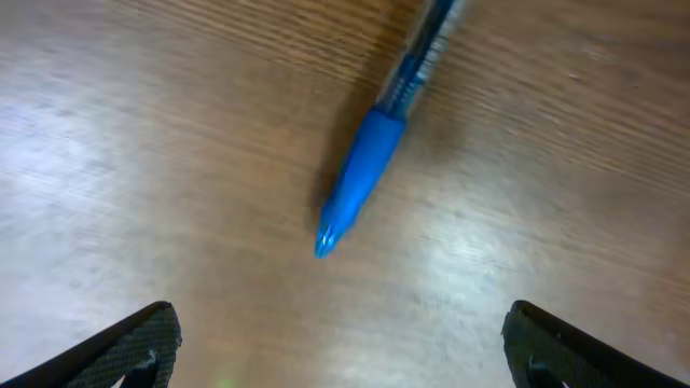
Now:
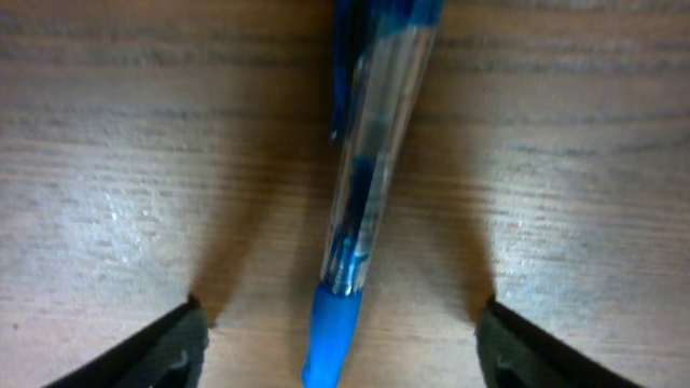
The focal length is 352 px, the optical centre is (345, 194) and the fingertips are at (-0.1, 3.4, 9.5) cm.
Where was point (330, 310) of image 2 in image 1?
[376, 131]
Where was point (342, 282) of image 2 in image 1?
[398, 100]
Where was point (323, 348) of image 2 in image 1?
[357, 174]
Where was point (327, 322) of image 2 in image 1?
[369, 145]
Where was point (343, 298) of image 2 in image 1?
[393, 118]
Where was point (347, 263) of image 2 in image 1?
[408, 81]
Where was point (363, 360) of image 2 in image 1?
[372, 216]
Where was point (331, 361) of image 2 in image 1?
[358, 190]
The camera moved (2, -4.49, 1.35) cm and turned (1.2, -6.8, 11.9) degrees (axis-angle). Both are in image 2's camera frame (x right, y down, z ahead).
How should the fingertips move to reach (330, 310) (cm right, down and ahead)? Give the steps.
In image 1: (376, 131)
Lens distortion: small
Without the rotation = (376, 131) rotated by (-1.2, 6.8, -11.9) degrees = (405, 128)
Parallax in y = 128 - 310 = -182 px
Pixels from centre = 128 - 194 = -66 px
Depth = (focal length * move down - pixels from centre * move ahead) / parallax = (352 * (-4.49) - (-66) * 1.35) / (-182) = (-1580.48 - (-89.1)) / (-182) = -1491.38 / (-182) = 8.2 cm
Right of the camera = (x - centre x) * depth / focal length = (330 - 345) * 8.2 / 352 = -0.3 cm
Down from the camera = (y - centre y) * depth / focal length = (310 - 194) * 8.2 / 352 = 2.7 cm
From the fingertips = (right, down, depth) - fingertips = (-0.3, 2.7, 8.2) - (-0.1, 3.4, 9.5) = (-0.2, -0.7, -1.3) cm
Between the fingers? maybe
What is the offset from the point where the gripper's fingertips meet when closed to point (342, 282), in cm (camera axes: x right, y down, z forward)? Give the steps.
In image 1: (398, 100)
Lens distortion: small
Without the rotation = (398, 100) rotated by (-1.2, 6.8, -11.9) degrees = (421, 92)
Parallax in y = 92 - 282 = -190 px
Pixels from centre = 92 - 194 = -102 px
Depth = (focal length * move down - pixels from centre * move ahead) / parallax = (352 * (-4.49) - (-102) * 1.35) / (-190) = (-1580.48 - (-137.7)) / (-190) = -1442.78 / (-190) = 7.6 cm
Right of the camera = (x - centre x) * depth / focal length = (342 - 345) * 7.6 / 352 = -0.1 cm
Down from the camera = (y - centre y) * depth / focal length = (282 - 194) * 7.6 / 352 = 1.9 cm
From the fingertips = (right, down, depth) - fingertips = (-0.1, 1.9, 7.6) - (-0.1, 3.4, 9.5) = (0.0, -1.5, -1.9) cm
Between the fingers? no
